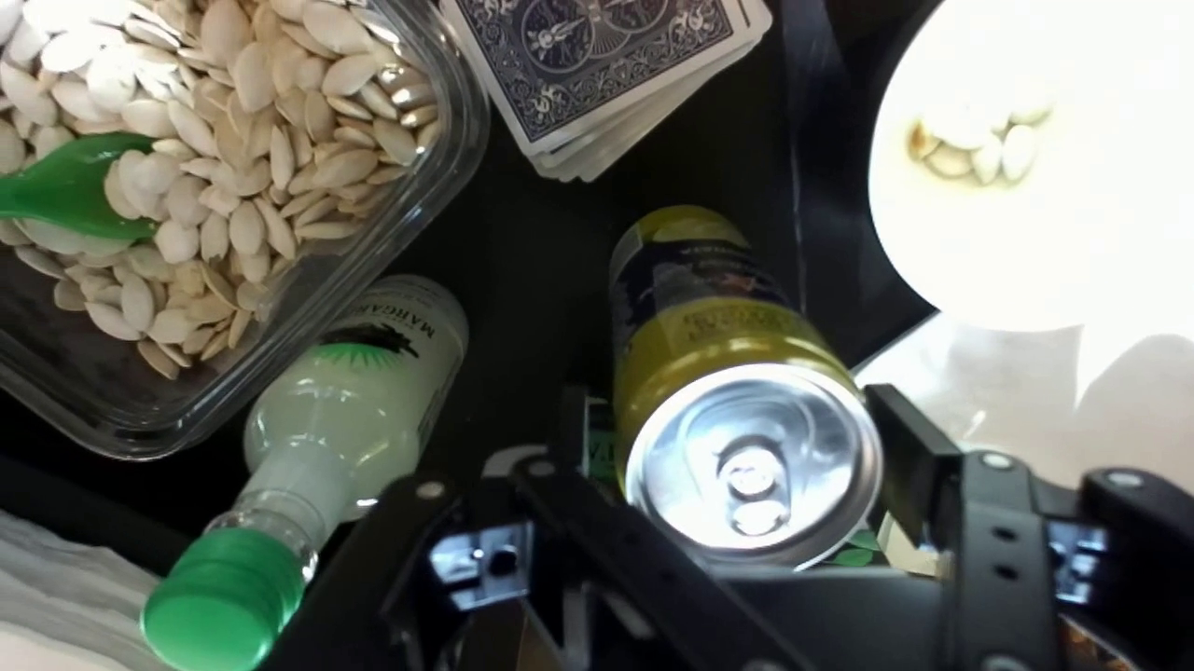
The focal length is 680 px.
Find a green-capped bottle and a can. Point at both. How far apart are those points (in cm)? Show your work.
Green-capped bottle: at (341, 417), depth ~ 18.6 cm
Can: at (748, 464), depth ~ 14.2 cm
Difference across the image ~ 10.1 cm
Depth difference = 18.6 - 14.2 = 4.4 cm
Distance = sqrt(difference across the image**2 + depth difference**2) = sqrt(10.1**2 + 4.4**2) = 11.0 cm
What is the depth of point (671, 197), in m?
0.267
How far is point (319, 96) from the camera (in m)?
0.199
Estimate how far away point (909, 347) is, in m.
0.287
